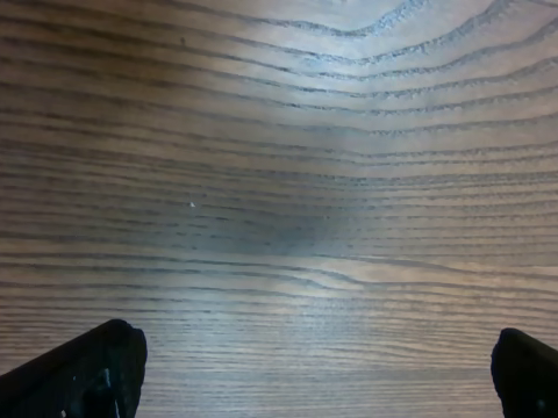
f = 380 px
**In this picture, how far from the camera is the surface at <280, 139>? (Unit: inches)**
6.1

**Can you tell how far the wooden table near <313, 174> is from the camera? (Unit: inches)**
6.4

**What's the camera's distance to the surface at <98, 136>? (Unit: inches)**
5.8

